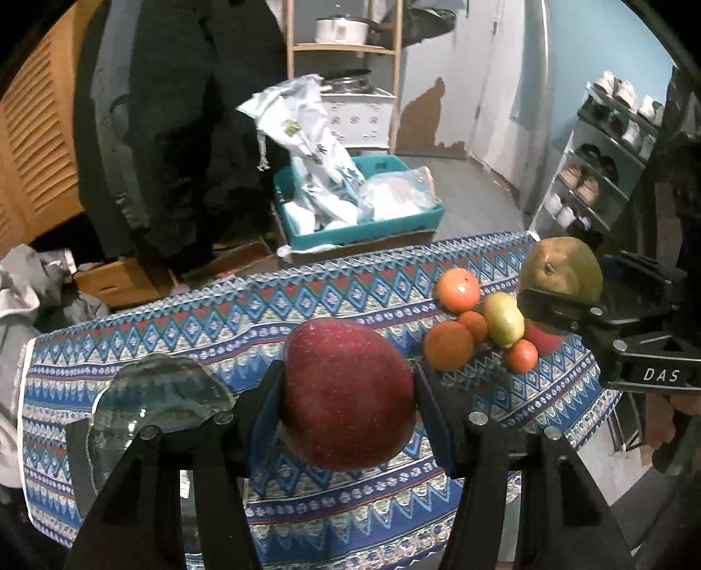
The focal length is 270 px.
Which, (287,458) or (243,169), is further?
(243,169)

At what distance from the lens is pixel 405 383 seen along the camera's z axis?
105mm

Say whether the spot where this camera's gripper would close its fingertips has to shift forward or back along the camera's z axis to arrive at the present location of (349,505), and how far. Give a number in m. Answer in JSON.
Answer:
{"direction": "forward", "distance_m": 0.075}

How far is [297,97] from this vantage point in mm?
445

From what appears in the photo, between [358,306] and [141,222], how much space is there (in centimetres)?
50.3

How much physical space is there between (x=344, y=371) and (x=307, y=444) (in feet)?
0.10

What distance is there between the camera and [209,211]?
0.56 metres

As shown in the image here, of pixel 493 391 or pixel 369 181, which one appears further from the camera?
pixel 369 181

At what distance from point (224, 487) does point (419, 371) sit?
3.33 inches

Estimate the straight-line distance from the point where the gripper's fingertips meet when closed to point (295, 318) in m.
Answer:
0.23

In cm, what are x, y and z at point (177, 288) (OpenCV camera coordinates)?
(-60.1, -2.5, 80.6)

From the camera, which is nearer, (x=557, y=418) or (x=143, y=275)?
(x=557, y=418)

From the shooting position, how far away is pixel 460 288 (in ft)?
1.16

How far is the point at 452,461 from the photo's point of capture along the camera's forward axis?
0.06 m

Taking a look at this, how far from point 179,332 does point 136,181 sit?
0.32m

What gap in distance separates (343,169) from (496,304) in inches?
16.88

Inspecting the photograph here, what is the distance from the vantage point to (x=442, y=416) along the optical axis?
0.08m

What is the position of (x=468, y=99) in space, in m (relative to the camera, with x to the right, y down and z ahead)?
(0.786, -1.283, 1.283)

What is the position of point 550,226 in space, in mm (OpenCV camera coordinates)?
(969, -330, 992)

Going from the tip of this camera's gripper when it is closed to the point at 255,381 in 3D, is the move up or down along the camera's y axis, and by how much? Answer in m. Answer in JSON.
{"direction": "down", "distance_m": 0.063}

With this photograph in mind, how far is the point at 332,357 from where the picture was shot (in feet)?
0.32

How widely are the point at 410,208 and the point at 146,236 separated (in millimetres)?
626

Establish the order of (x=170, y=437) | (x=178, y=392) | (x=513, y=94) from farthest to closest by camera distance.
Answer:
(x=513, y=94) > (x=178, y=392) > (x=170, y=437)

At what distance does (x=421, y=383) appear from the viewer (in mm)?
100

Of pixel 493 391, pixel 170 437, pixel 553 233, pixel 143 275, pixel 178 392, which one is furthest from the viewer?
pixel 553 233

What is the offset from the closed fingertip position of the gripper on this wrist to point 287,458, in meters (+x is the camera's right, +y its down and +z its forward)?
(-0.062, 0.129, 0.099)

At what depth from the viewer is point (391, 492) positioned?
224 mm
